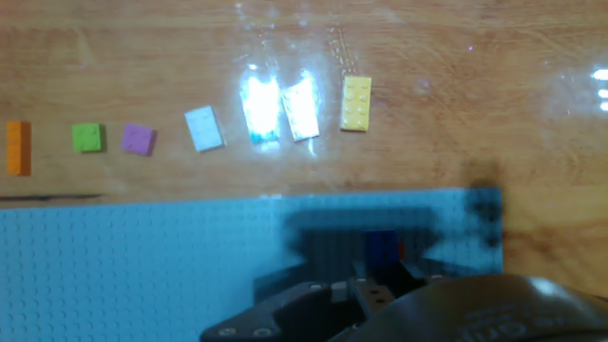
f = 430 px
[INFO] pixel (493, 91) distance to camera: 27 centimeters
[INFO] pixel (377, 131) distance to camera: 27 centimeters
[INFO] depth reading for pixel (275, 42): 27 centimeters
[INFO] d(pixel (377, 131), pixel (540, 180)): 11 centimeters
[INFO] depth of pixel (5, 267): 26 centimeters
